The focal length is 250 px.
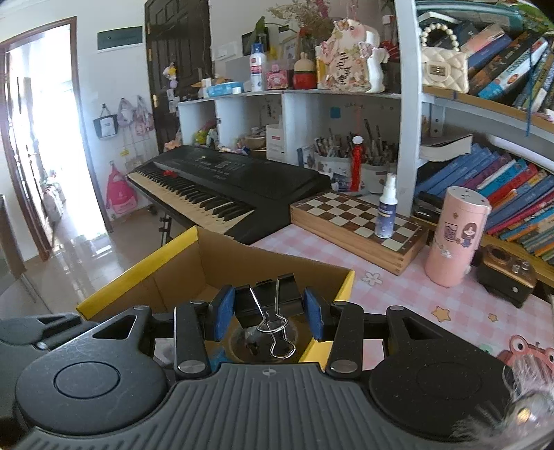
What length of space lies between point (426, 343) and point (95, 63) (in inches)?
103.92

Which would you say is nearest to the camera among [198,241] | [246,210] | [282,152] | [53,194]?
[198,241]

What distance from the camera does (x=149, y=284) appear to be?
1.026 ft

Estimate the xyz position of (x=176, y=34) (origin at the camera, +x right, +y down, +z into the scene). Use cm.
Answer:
(-66.2, -142.2, 140.5)

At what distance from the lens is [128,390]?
0.143 ft

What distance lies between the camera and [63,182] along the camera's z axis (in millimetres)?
2119

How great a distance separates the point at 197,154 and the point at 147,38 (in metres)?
1.814

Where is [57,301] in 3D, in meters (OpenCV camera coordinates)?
(-1.532, 0.528, 1.379)

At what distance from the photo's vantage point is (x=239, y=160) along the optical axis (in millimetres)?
878

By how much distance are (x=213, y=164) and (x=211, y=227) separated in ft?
1.295

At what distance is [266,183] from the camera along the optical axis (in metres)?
0.698

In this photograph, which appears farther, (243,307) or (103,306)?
(103,306)

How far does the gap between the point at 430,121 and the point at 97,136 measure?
2.411 meters

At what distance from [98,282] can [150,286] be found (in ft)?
5.540

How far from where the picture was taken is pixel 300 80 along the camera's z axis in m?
0.628

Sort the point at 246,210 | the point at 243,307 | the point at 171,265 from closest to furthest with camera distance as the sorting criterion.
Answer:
the point at 243,307
the point at 171,265
the point at 246,210

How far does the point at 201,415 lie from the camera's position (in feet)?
0.133

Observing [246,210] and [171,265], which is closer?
[171,265]

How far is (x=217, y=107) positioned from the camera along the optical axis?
0.971m

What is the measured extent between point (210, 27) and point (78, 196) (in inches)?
85.50

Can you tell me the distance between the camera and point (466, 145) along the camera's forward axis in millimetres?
379

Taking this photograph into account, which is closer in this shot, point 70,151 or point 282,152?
point 282,152

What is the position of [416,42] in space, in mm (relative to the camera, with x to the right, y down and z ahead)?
(282, -353, 330)
